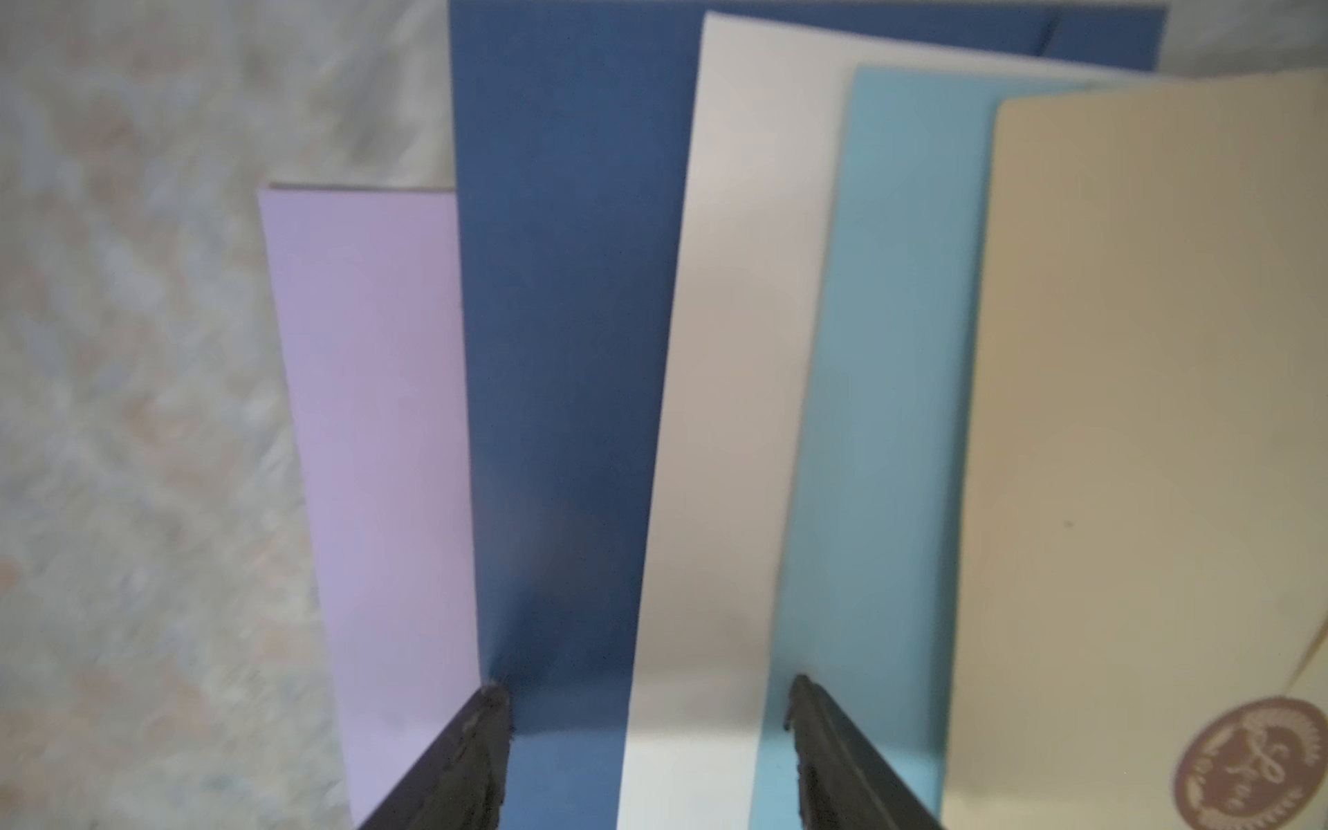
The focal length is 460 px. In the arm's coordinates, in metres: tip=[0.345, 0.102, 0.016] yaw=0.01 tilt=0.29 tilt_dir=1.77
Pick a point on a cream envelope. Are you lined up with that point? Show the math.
Cream envelope: pixel (1141, 704)
Spot straight below the gripper: (647, 692)
Error right in the image: about 0.094 m
Error up in the image: about 0.006 m (measured parallel to the ground, though from here the point appears below the landing spot)
Image right, in the arm's axes = (cos(yaw), sin(yaw)) = (cos(0.01), sin(0.01)) = (1.000, 0.010)
Image up, in the arm's axes = (-sin(yaw), cos(yaw)) = (-0.010, 1.000)
Move = error right * image right + error up * image up = 0.094 * (1.000, 0.010) + 0.006 * (-0.010, 1.000) = (0.094, 0.007) m
Target = tip + move = (0.345, 0.102) + (0.094, 0.007) = (0.439, 0.109) m
Length of the move = sqrt(0.094^2 + 0.007^2) = 0.094 m
Lined up (within 0.02 m)? 0.094 >= 0.02, so no
